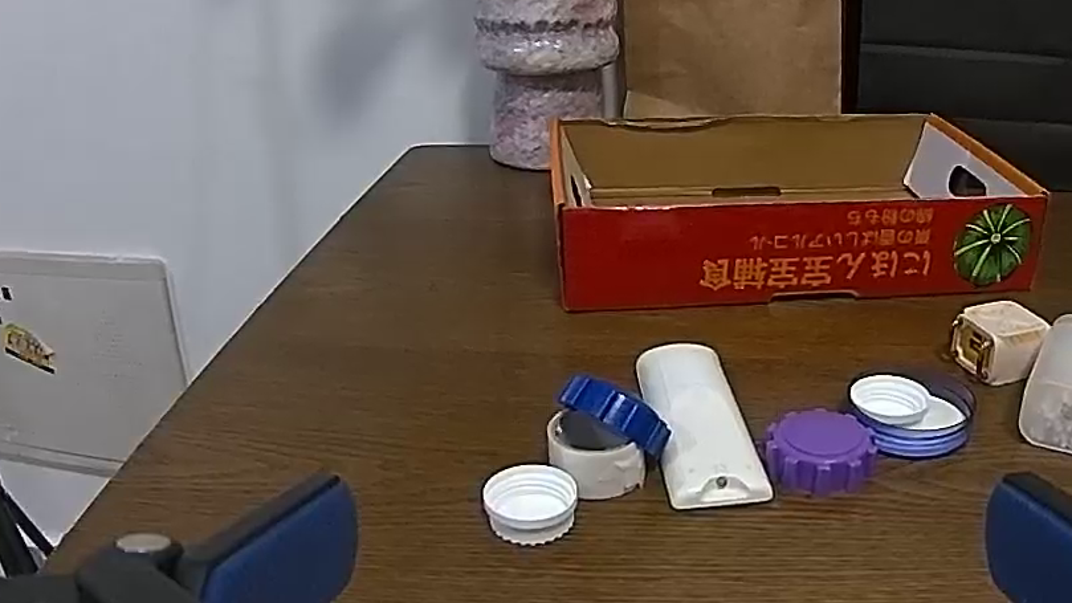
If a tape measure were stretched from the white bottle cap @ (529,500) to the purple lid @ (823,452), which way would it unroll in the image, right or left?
Right.
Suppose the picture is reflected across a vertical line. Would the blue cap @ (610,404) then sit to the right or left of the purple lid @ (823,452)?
Right.
